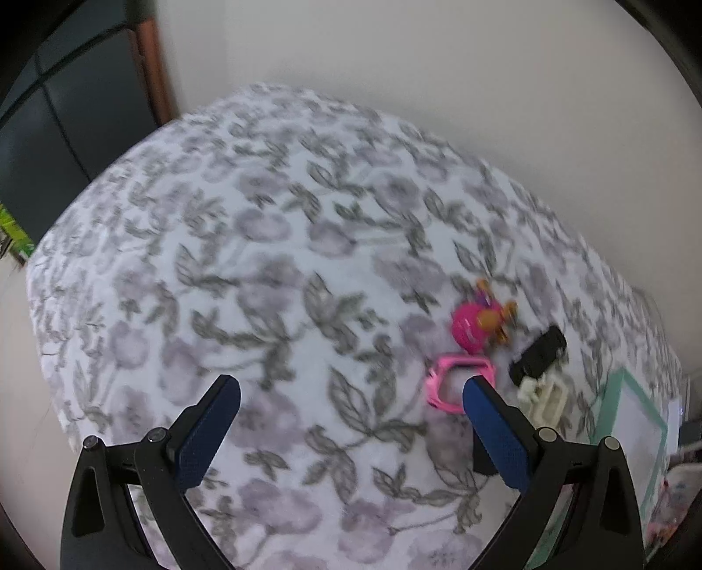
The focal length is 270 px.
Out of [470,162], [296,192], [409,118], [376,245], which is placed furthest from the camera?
[409,118]

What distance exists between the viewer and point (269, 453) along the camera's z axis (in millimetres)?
180

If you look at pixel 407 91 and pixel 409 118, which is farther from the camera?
pixel 409 118

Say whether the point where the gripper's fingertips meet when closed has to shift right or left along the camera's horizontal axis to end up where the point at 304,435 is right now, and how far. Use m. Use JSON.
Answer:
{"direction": "left", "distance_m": 0.035}

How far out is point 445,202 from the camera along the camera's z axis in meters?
0.310

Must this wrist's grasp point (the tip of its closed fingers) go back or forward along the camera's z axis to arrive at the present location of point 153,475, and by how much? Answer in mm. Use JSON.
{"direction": "back", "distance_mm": 86}

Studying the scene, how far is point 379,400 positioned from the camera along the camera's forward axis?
0.676 ft

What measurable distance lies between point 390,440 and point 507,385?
0.406ft

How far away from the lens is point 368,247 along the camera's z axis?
0.269 m

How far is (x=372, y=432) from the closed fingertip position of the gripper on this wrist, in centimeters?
9.5

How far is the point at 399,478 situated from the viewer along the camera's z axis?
0.179 metres

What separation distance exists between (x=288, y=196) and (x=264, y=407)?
9.09 inches

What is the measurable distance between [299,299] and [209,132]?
38.6 cm

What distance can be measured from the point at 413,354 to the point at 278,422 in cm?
12.6

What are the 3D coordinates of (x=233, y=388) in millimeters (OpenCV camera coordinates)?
(-49, 36, 102)

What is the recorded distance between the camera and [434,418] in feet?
0.662

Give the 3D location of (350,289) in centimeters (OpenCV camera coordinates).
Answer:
(0.1, -1.1, 24.7)

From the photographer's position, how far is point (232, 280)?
0.792 ft

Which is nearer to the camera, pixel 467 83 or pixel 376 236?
pixel 376 236

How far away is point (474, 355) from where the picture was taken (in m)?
0.214

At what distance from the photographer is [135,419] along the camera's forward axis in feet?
0.567

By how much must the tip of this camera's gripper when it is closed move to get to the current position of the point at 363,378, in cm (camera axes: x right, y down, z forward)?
(1.2, 2.8, 8.3)

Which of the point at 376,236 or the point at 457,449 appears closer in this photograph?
the point at 457,449

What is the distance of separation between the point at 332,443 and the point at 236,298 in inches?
5.97

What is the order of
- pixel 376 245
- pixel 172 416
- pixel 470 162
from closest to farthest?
pixel 172 416 → pixel 376 245 → pixel 470 162

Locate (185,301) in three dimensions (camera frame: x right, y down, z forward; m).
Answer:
(-0.160, 0.000, 0.228)

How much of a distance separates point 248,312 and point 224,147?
294 mm
